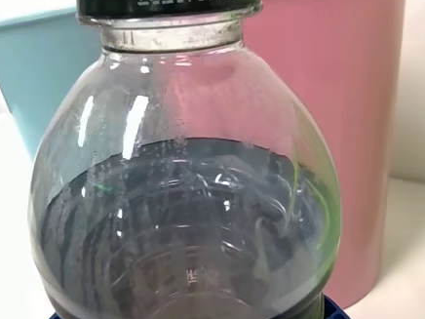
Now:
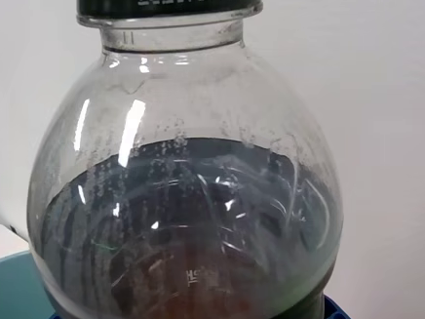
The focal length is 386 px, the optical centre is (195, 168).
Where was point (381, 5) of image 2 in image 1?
out of view
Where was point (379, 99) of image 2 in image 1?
out of view
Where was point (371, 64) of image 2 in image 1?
out of view
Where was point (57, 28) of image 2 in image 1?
out of view
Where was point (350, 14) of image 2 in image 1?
out of view
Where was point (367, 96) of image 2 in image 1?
out of view
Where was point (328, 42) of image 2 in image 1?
out of view
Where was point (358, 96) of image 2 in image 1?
out of view
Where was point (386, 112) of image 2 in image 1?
out of view
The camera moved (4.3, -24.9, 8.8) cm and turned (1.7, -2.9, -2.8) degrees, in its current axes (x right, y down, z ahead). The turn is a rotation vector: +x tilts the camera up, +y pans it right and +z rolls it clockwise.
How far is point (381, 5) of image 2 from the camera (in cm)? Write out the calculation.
Same point in image 1: out of view, so can't triangulate
Estimated depth: about 20.4 cm
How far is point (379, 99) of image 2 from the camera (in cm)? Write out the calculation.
Same point in image 1: out of view, so can't triangulate
Estimated depth: about 22.7 cm
